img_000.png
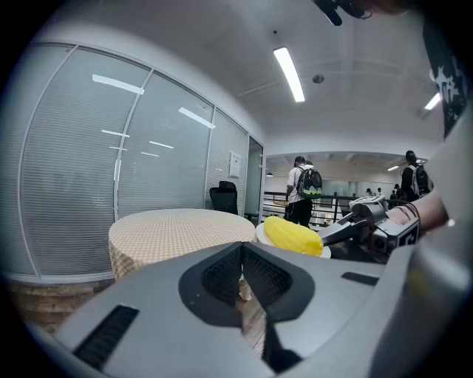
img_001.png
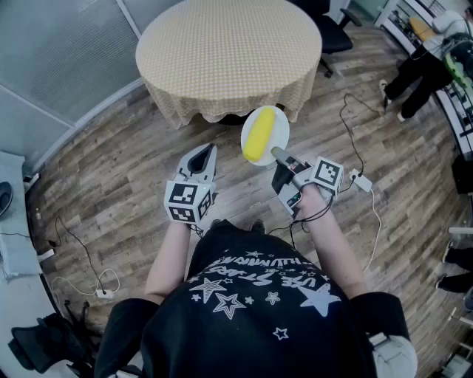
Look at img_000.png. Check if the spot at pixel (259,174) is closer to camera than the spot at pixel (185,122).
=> No
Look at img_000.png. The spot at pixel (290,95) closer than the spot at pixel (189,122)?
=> No
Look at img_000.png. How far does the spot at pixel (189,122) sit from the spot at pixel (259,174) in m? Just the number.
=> 2.3
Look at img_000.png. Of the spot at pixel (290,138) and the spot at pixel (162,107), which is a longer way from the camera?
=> spot at pixel (290,138)
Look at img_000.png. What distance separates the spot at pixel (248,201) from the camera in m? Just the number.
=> 2.8
